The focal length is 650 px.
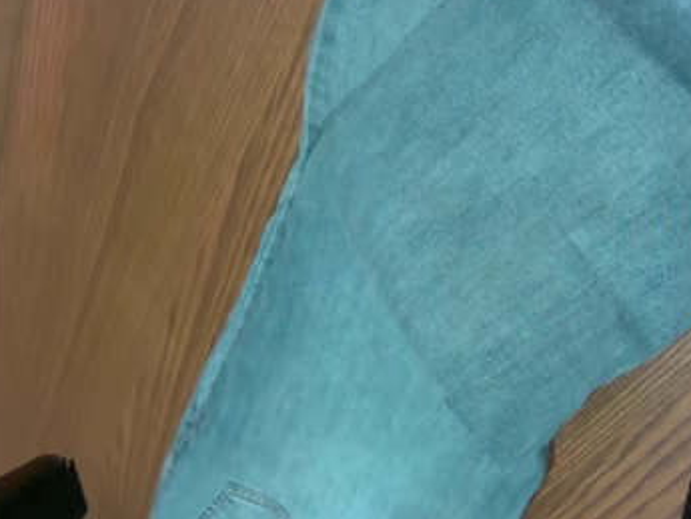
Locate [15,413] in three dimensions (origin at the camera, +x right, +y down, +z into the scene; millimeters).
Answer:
(-388, 182, 787)

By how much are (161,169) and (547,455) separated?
33.7 centimetres

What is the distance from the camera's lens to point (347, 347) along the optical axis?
425 millimetres

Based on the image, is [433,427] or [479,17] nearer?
[479,17]

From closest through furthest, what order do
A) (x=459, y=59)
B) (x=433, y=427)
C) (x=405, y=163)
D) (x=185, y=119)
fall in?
(x=459, y=59)
(x=405, y=163)
(x=433, y=427)
(x=185, y=119)

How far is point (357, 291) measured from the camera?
40.5cm

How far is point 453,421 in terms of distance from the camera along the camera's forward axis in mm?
391

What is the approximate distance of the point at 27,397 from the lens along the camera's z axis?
0.755 meters

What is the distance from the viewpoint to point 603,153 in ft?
0.770

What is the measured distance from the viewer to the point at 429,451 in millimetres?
411

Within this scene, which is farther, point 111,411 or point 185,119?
point 111,411

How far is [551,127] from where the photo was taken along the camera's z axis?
9.69 inches

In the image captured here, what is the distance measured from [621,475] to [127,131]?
41.7 cm

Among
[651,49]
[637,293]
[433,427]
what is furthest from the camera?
[433,427]

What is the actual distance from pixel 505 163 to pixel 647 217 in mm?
60

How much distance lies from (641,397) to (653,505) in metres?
0.061

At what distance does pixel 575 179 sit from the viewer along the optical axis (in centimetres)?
24.4

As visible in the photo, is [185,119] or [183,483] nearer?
[185,119]

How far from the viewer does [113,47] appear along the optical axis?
491 millimetres

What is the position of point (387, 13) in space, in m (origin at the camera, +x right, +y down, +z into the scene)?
(0.019, -0.109, 0.287)

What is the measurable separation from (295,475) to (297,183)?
222 millimetres

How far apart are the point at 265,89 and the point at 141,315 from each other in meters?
0.252

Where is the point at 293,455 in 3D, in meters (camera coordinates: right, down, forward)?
(-0.037, 0.144, 0.479)
